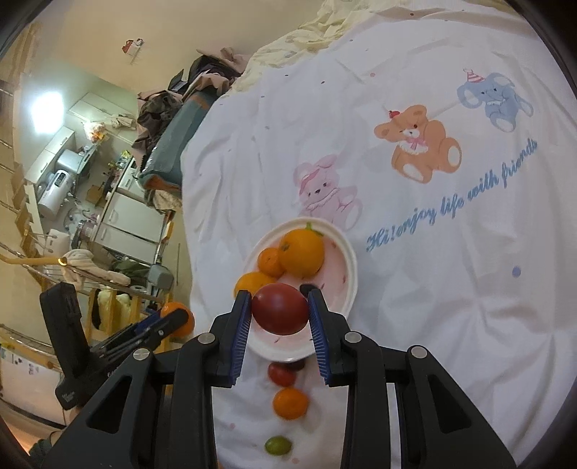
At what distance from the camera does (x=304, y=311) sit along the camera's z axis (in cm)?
11.3

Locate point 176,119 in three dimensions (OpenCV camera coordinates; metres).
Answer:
(-0.356, -0.415, 0.620)

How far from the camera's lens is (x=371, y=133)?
0.283 meters

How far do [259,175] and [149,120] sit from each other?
0.637 m

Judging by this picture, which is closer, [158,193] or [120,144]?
[158,193]

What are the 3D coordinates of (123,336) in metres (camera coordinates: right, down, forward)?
(-0.182, 0.111, 0.194)

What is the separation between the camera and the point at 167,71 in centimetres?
107.1

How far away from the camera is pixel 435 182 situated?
0.670ft

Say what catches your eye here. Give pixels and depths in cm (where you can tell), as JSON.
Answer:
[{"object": "tomato", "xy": [280, 308], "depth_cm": 11.1}, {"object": "kitchen", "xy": [79, 173]}]

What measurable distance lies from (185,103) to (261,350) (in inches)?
34.47

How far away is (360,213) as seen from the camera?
0.265 metres

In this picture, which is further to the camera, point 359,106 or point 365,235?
point 359,106

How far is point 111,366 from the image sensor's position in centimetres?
11.7

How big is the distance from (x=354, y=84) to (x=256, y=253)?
37.0 centimetres

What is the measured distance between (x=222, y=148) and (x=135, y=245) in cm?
216.8

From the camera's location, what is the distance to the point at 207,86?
745 mm

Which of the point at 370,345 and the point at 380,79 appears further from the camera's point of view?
the point at 380,79

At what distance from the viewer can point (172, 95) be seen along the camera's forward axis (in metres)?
0.686
